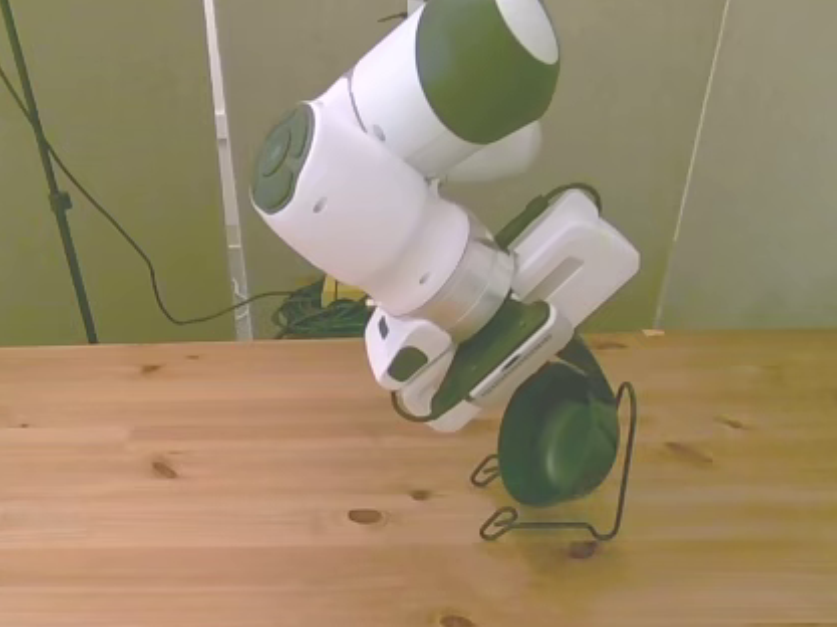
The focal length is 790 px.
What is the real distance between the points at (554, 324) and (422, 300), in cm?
11.7
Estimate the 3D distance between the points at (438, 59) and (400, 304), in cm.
14.9
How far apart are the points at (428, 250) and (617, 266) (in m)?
0.14
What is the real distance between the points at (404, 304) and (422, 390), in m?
0.10
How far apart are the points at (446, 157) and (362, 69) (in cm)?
7.9
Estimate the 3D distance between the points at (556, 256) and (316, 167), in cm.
18.1
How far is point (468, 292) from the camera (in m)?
0.52
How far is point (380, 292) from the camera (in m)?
0.52
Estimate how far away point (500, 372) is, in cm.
59.4
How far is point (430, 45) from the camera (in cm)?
46.2
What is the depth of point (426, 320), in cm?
52.8
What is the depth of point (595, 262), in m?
0.54
